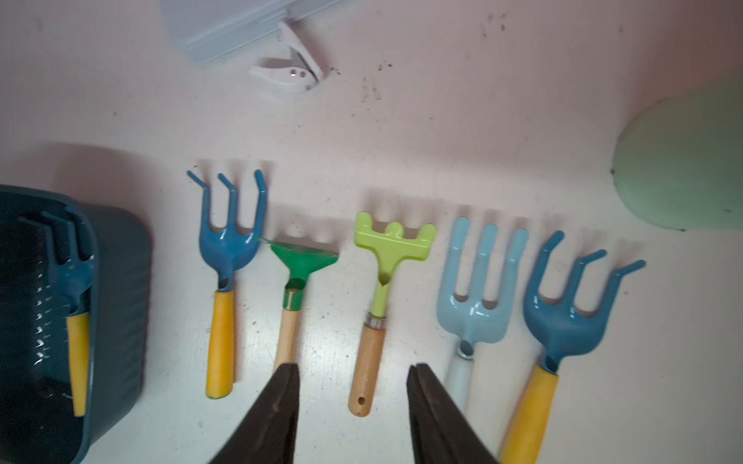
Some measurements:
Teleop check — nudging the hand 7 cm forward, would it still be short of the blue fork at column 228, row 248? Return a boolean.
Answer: True
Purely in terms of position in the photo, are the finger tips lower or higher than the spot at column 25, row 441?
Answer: Higher
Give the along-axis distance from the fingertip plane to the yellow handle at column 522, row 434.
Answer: About 7.2 cm
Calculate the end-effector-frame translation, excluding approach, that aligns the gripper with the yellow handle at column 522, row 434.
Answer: 14.6 cm right / 16.9 cm down
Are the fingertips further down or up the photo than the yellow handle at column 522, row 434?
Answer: Up
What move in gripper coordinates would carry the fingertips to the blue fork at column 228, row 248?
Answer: 13.6 cm left / 4.6 cm down / 16.8 cm forward
